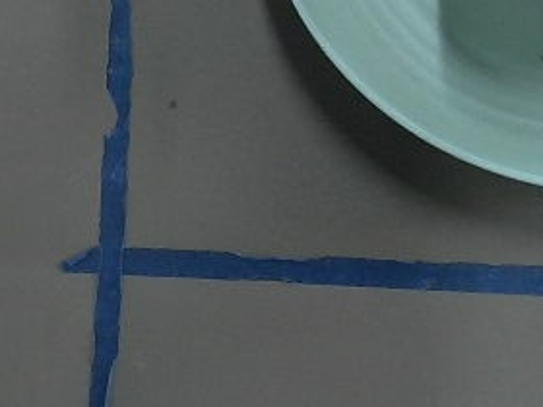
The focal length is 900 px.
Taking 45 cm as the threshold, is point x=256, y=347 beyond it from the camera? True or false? false
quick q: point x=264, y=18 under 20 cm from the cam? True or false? false
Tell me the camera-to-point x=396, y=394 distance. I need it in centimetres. 32.0 cm
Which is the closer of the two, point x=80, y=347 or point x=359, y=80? point x=359, y=80
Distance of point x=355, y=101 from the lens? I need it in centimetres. 32.0 cm
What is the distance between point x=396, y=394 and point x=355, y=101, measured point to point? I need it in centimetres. 10.4 cm
